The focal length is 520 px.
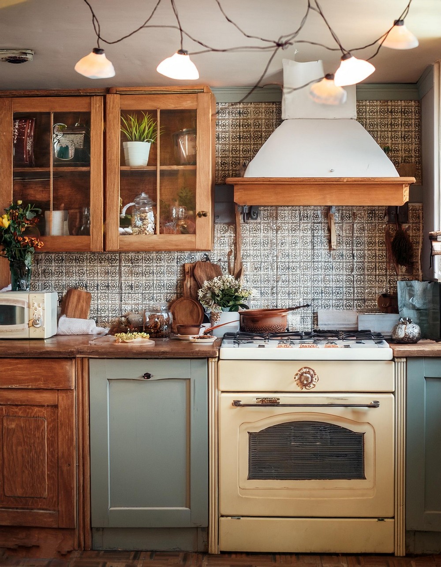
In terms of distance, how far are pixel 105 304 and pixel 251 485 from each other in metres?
1.32

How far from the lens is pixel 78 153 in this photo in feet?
8.83

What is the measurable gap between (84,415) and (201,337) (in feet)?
2.08

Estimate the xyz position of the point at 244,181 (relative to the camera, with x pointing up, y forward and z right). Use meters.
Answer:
(0.50, 2.53, 0.12)

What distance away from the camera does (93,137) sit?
105 inches

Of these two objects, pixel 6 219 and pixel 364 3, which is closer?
pixel 364 3

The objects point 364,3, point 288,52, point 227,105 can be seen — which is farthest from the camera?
point 227,105

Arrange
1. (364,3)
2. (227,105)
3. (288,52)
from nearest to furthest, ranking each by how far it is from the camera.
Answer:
(364,3) → (288,52) → (227,105)

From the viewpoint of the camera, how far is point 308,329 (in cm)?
288

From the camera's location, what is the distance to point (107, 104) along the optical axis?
2.66 meters

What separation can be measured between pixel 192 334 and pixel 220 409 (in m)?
0.43

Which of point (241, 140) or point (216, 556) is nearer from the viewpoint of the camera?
point (216, 556)

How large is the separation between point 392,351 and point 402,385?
15 cm

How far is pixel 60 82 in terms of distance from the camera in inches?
108

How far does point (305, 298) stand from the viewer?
2.90 metres

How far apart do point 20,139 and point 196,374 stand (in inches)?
60.9

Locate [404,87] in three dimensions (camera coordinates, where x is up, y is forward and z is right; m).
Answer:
(1.08, 2.84, 1.01)

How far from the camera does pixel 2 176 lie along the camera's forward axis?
2.71 metres

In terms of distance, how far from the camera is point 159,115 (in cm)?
266

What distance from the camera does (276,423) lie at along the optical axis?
2.23 metres

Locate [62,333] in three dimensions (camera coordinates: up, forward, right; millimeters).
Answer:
(-270, 2779, -851)

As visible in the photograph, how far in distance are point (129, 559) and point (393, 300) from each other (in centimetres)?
184
